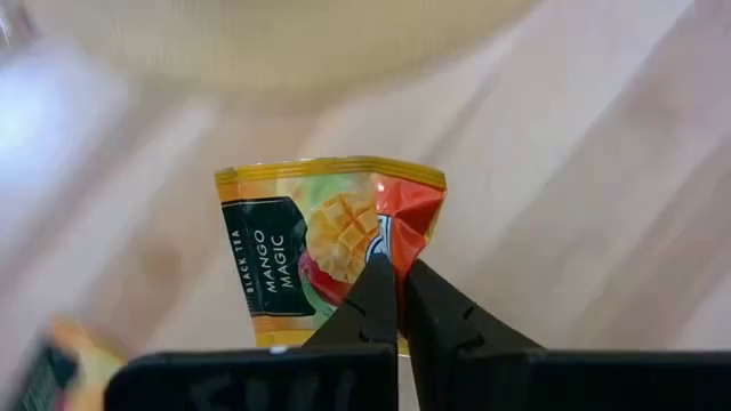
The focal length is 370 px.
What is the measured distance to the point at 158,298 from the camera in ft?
0.588

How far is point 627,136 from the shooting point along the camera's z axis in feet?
0.525

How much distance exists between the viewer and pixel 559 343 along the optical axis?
0.529 feet

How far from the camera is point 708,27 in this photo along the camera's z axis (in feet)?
0.516

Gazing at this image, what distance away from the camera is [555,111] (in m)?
0.163

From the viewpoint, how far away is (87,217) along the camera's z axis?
0.183 meters

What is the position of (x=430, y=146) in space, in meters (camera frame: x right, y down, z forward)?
(0.028, -0.029, 0.168)

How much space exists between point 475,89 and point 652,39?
0.257ft

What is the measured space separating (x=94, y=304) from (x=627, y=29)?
0.282 meters

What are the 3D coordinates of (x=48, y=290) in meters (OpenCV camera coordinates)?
(-0.162, 0.041, 0.184)

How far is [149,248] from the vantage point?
18.0cm

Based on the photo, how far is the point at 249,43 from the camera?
0.177 meters

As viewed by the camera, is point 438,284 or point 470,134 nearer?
point 438,284

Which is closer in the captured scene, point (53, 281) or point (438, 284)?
point (438, 284)

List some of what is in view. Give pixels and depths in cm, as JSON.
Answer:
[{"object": "Mango Magic sachet", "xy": [320, 247], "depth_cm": 11.4}]

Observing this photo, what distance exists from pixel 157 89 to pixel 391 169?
14.0 cm

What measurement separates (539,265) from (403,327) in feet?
0.324
